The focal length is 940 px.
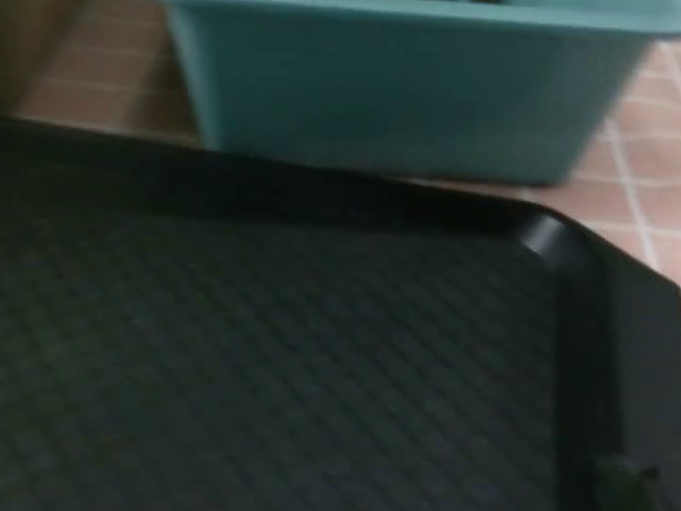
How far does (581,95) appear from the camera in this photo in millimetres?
387

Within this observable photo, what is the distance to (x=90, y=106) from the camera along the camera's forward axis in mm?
451

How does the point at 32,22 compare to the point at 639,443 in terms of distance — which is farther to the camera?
the point at 32,22

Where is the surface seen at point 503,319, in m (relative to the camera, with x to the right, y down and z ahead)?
(0.060, 0.024, 0.349)

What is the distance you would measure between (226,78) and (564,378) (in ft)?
0.59

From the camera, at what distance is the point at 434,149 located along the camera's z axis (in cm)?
41.9

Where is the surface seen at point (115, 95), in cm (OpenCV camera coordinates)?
(-10.9, -7.7, 46.1)

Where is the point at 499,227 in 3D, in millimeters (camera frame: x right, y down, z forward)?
(67, -12, 397)

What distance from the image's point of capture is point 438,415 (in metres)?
0.31

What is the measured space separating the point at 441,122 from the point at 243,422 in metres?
0.17

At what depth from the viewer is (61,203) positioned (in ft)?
1.25

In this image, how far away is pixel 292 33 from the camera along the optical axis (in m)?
0.36

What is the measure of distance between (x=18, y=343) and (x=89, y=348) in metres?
0.02

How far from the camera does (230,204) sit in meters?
0.39

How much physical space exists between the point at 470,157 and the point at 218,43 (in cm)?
12.5

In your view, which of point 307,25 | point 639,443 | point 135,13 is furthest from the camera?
point 135,13

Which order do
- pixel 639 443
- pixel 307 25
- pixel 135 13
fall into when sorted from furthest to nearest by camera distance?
pixel 135 13 > pixel 307 25 > pixel 639 443

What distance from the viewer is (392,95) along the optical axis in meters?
0.39

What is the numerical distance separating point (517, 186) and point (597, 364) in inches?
5.33

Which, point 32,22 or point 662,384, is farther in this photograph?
point 32,22

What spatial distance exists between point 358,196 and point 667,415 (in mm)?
161

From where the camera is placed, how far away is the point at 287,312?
1.122 ft
